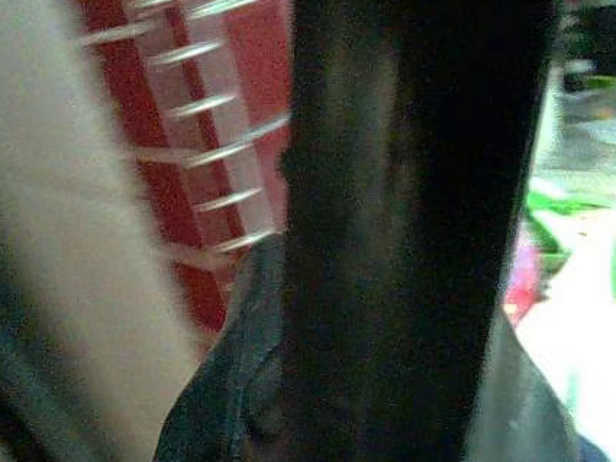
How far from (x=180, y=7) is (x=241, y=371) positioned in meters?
0.19

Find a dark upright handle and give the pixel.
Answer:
[415, 200]

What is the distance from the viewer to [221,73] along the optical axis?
233 mm

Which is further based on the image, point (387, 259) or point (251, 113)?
point (251, 113)

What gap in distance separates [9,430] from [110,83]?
421 millimetres

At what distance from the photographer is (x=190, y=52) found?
0.23m

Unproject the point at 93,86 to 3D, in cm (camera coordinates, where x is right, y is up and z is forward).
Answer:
(-10.8, 7.3, 29.7)

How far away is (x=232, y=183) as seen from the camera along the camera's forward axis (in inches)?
9.91

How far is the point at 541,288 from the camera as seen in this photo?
743 millimetres

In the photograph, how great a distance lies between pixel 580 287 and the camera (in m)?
0.77

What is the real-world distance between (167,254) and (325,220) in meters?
0.28

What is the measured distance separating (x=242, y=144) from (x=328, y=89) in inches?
7.77

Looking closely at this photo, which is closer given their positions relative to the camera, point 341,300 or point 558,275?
point 341,300

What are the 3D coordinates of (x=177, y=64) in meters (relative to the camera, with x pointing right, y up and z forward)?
(-0.052, 0.066, 0.235)

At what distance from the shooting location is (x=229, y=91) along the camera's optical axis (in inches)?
9.32

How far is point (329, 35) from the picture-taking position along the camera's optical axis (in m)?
0.05

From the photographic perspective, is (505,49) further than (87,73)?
No

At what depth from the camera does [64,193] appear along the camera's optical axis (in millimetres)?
422
